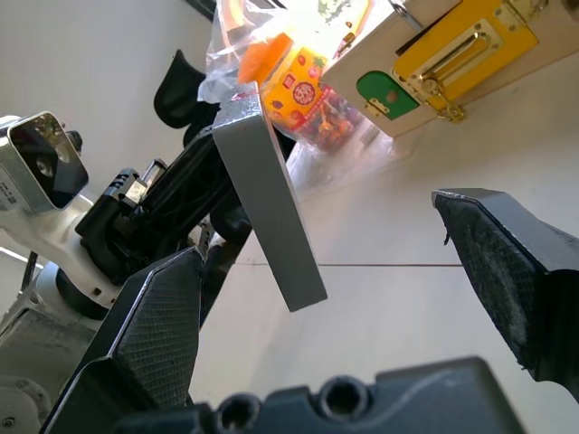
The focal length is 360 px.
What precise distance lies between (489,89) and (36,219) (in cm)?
36.8

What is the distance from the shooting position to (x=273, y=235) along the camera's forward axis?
120 mm

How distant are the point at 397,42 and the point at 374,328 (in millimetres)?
246

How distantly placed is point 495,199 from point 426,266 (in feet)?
0.648

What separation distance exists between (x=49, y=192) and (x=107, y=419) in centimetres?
13.8

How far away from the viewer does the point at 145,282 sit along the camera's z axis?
3.07 inches

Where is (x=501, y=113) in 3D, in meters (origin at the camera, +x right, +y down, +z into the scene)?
(0.184, -0.088, 0.304)

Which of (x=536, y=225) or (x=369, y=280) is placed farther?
(x=369, y=280)

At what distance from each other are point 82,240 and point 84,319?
51 millimetres

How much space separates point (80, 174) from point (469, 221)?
0.179m

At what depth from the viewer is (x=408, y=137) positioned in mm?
395

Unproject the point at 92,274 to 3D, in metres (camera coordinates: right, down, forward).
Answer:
(-0.096, 0.029, 0.171)

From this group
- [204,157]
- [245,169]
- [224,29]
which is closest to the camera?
[245,169]

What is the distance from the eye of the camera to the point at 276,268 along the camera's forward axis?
0.413ft

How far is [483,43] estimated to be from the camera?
11.17 inches

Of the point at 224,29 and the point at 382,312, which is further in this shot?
the point at 224,29

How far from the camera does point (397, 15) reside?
29.1cm

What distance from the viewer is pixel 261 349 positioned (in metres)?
0.350

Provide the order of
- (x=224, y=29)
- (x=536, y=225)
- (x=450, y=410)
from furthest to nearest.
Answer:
(x=224, y=29) > (x=536, y=225) > (x=450, y=410)

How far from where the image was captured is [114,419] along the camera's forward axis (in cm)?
6.4

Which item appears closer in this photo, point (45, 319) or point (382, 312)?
point (45, 319)

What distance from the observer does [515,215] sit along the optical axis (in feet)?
0.230

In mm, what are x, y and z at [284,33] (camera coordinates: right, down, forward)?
(-6, -252, 488)
